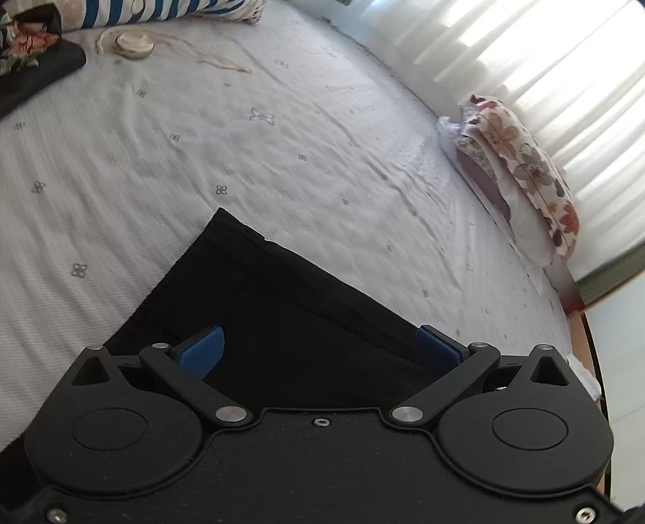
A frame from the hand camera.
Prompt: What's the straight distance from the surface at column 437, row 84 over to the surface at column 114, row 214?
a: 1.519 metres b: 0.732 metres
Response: a: 1.519 metres

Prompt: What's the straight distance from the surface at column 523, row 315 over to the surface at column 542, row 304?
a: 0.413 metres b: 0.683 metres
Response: a: 0.413 metres

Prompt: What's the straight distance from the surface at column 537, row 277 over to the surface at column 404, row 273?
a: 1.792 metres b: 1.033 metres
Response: b: 1.033 metres

